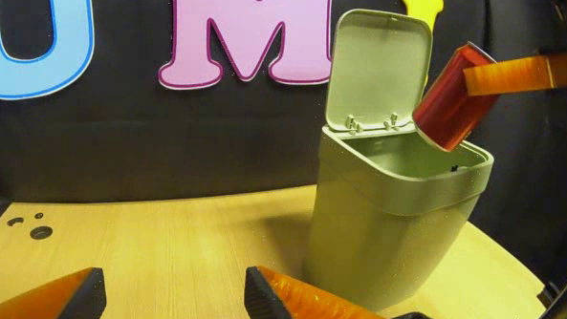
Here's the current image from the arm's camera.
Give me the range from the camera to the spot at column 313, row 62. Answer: I'd say 579 millimetres.
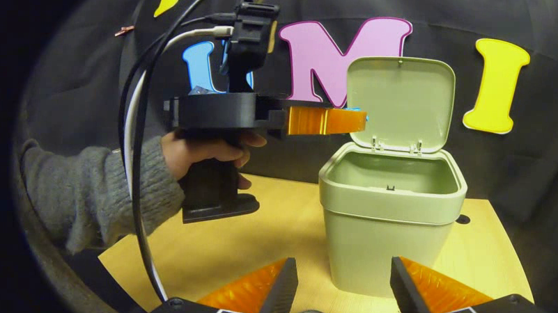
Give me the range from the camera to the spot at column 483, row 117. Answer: I'd say 375 millimetres.
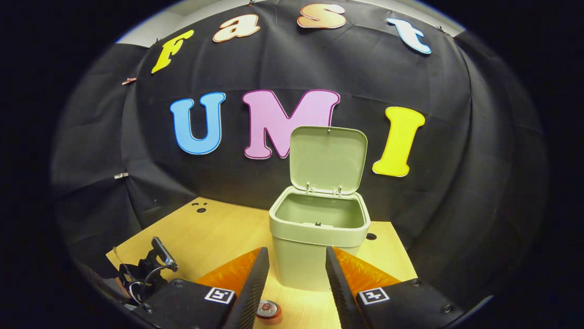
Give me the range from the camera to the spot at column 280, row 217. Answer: I'd say 369 millimetres.
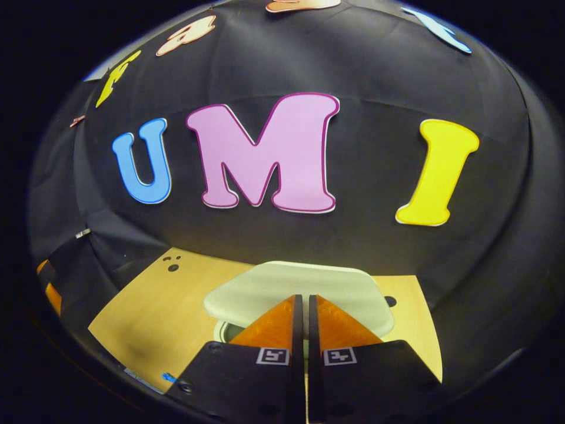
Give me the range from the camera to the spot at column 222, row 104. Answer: I'd say 333 millimetres.
